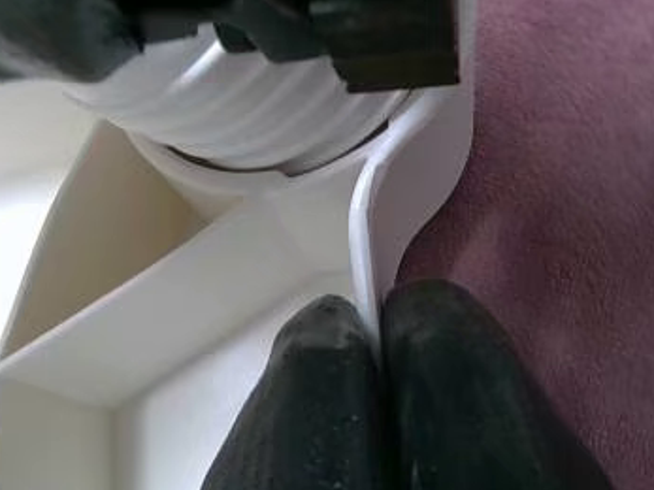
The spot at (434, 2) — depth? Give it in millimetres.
It's roughly 66 mm from the lens.
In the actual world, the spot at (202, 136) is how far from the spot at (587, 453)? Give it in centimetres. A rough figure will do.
Roughly 6 cm.
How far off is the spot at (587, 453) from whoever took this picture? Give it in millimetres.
Its depth is about 65 mm.
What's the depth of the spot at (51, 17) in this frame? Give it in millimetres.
Roughly 61 mm.
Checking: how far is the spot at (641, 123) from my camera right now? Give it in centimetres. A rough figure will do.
15 cm or so.
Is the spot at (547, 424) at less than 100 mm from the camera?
yes
